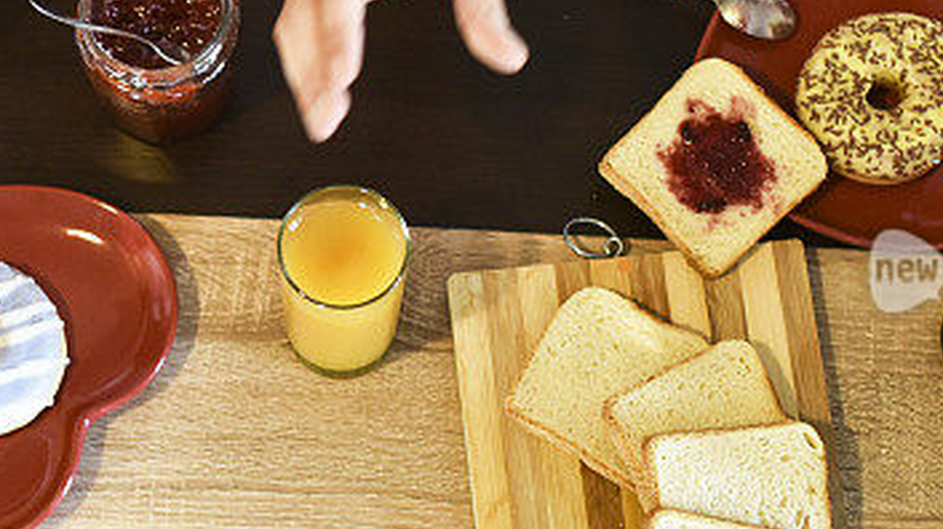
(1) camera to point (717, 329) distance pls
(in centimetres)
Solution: 95.7 centimetres
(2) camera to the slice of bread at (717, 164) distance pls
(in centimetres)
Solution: 96.1 centimetres
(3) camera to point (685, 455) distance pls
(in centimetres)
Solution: 90.0 centimetres
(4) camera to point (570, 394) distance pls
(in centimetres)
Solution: 92.9 centimetres
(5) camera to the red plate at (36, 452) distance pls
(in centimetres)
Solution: 93.3 centimetres
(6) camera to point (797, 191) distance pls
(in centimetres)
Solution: 95.6 centimetres
